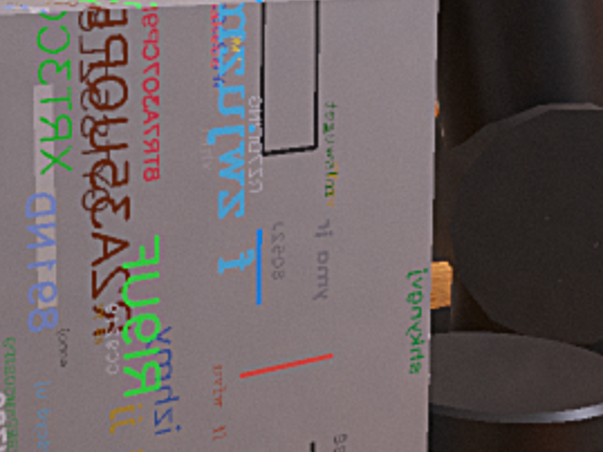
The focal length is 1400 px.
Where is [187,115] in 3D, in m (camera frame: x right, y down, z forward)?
(-0.026, -0.025, 0.316)

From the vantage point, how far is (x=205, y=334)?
33.0 cm

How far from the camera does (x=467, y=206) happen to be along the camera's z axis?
609 mm

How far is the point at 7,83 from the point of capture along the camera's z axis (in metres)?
0.286

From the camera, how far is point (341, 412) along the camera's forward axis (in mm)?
361

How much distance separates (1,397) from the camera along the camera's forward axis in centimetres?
29.8

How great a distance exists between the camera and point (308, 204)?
1.124 feet

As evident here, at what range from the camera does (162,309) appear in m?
0.321

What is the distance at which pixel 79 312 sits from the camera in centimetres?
30.7

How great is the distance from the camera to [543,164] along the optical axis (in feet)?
1.993

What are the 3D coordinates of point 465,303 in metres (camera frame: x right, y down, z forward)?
(0.075, 0.035, 0.660)
